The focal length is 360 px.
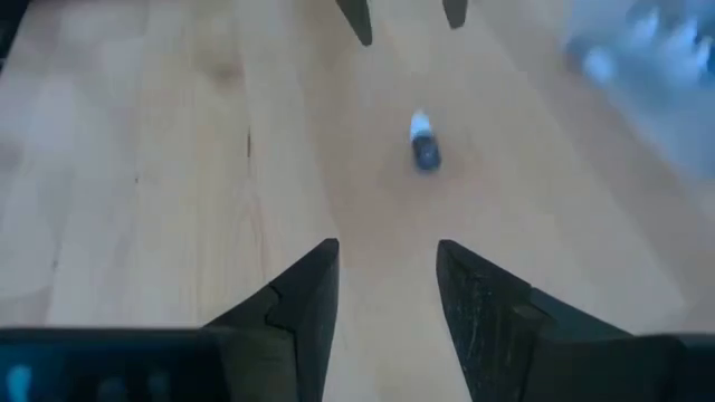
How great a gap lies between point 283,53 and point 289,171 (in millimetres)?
138

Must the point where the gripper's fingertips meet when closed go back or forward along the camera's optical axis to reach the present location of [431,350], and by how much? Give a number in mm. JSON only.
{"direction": "forward", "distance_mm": 92}

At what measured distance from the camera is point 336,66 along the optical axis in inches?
12.78

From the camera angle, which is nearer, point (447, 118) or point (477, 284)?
point (477, 284)

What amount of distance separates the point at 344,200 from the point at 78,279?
18.2cm

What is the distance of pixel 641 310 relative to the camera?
205 mm

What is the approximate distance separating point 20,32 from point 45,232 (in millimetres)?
271

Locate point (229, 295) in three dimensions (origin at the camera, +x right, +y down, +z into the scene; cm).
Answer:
(-7.9, 5.9, 22.3)

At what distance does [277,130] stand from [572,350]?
0.268 meters

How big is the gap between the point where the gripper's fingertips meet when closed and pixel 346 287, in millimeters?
119

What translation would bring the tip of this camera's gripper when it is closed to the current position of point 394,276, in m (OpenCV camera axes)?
(0.013, 0.029, 0.115)

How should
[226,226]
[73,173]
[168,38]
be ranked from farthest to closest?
[168,38] > [73,173] > [226,226]

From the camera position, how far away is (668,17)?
10.82 inches

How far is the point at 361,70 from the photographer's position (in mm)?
320

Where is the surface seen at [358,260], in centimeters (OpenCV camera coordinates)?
(0.1, 3.9, 23.0)

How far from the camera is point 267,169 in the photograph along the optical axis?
0.271 metres

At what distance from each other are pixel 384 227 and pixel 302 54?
195 millimetres

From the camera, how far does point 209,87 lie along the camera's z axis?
32.0cm

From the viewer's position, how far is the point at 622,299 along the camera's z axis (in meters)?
0.209

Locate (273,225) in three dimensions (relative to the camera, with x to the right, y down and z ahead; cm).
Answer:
(-5.7, 1.7, 24.6)

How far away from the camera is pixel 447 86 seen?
0.998 ft

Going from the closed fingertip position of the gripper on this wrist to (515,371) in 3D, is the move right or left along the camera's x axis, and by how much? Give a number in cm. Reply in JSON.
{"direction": "right", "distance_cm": 1.8}

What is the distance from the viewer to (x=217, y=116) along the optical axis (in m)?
0.301

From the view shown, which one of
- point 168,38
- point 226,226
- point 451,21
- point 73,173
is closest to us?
point 451,21

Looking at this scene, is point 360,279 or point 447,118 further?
point 447,118

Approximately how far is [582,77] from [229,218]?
0.308 metres

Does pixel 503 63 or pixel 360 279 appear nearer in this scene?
pixel 360 279
